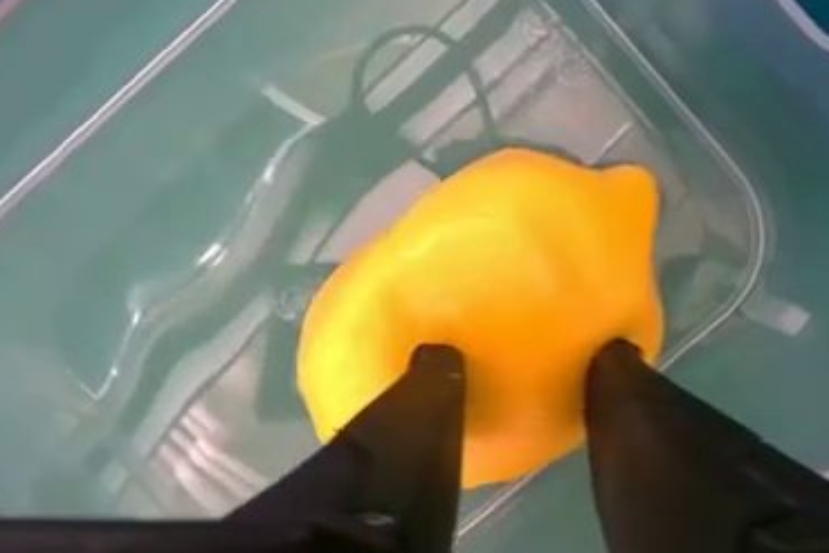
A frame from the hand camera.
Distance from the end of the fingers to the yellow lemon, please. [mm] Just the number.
15

